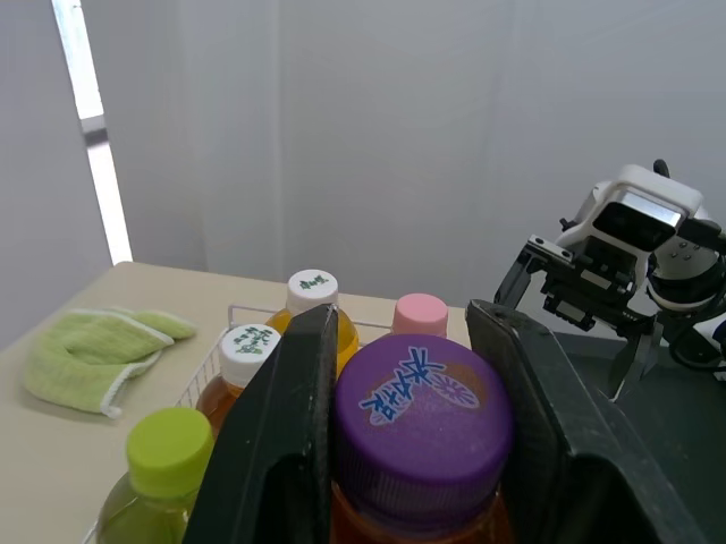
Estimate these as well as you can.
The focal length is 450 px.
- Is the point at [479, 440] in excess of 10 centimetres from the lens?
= No
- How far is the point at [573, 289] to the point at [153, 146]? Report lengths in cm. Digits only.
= 83.2
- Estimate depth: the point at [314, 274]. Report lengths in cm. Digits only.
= 25.5
